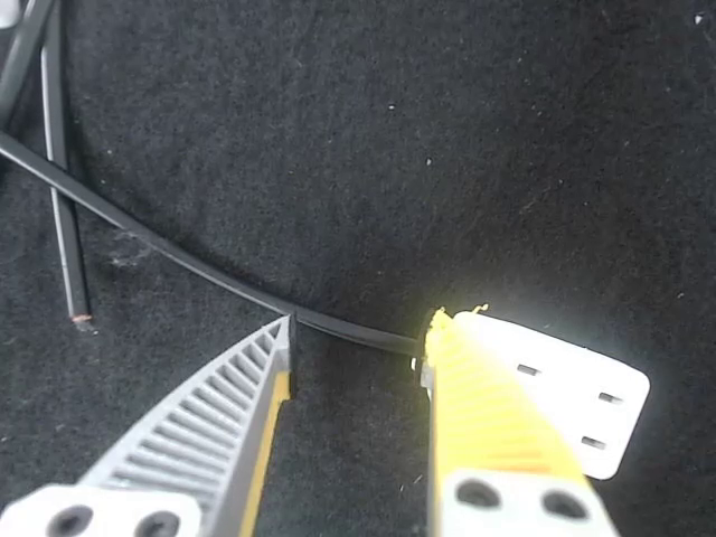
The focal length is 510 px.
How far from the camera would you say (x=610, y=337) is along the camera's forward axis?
14.5 centimetres

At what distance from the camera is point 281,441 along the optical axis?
0.142 meters

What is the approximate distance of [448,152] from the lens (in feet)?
0.452

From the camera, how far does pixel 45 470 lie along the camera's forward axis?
139 mm

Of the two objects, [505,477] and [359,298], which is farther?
[359,298]

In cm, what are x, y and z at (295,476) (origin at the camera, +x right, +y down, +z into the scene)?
(-1.4, 6.0, 14.3)

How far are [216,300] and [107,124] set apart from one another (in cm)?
5.3

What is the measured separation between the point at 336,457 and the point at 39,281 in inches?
3.66

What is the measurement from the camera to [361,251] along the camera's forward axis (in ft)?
0.455

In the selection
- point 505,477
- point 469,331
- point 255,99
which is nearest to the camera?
point 505,477

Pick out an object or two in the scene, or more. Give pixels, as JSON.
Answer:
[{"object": "thin black cable", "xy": [168, 248]}]

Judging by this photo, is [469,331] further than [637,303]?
No

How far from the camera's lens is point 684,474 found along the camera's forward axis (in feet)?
0.494

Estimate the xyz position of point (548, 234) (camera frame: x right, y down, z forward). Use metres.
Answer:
(0.056, -0.008, 0.141)

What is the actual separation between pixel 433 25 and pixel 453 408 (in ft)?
0.322

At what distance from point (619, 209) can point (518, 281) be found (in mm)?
34

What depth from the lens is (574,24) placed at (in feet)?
0.448

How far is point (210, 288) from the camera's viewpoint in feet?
0.451
